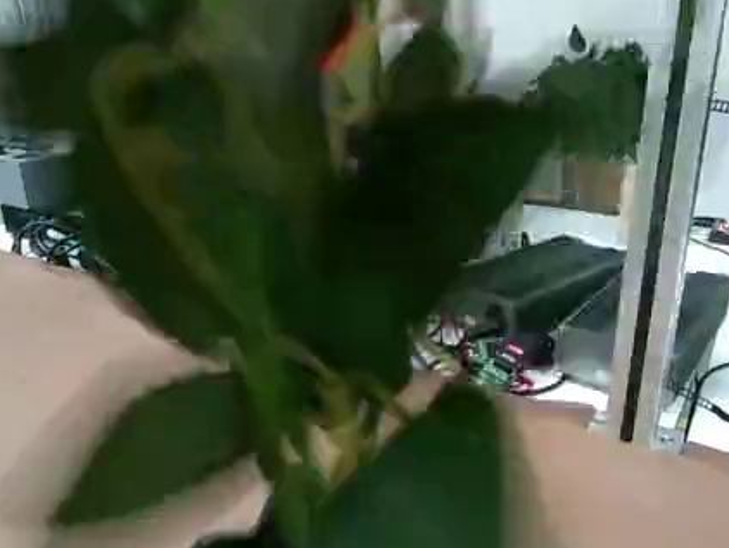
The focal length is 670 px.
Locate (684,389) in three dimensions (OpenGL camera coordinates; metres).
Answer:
(0.307, -0.111, -0.627)

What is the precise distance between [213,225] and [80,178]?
0.021m

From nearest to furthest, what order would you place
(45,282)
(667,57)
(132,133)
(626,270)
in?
(132,133)
(667,57)
(626,270)
(45,282)

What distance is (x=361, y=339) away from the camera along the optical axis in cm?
11.1

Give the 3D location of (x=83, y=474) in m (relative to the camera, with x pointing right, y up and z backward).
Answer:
(-0.206, -0.147, -0.495)

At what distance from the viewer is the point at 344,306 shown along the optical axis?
110 millimetres

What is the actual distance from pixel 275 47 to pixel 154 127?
21 mm

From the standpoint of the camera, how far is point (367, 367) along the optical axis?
0.112 metres

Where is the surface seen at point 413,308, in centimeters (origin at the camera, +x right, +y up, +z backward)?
(0.8, -0.6, -11.1)

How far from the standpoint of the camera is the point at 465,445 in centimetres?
11.0

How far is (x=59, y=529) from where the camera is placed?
476mm

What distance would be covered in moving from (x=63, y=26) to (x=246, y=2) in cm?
2.6

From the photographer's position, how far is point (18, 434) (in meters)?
0.599

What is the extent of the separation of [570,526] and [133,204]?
1.470ft

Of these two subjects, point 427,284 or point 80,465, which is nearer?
point 427,284

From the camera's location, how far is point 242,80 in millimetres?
98

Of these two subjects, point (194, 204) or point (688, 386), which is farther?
point (688, 386)

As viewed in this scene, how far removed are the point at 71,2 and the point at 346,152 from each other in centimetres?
4.4

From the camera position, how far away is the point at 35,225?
113.8 cm

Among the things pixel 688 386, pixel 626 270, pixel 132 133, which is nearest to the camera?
pixel 132 133

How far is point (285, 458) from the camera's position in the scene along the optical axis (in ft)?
0.361

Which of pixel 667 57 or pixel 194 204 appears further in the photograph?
pixel 667 57

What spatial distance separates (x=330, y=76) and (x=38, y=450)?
576mm
